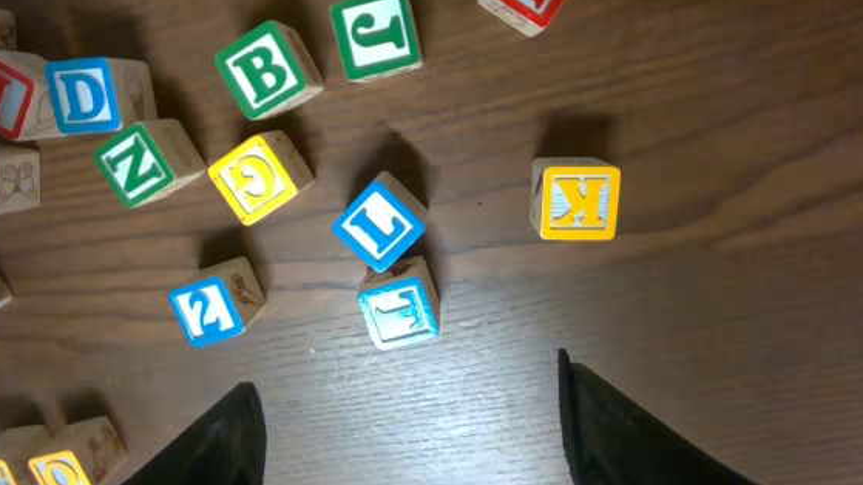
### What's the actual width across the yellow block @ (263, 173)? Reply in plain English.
37 millimeters wide.

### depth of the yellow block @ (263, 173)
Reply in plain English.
The depth is 212 millimeters.

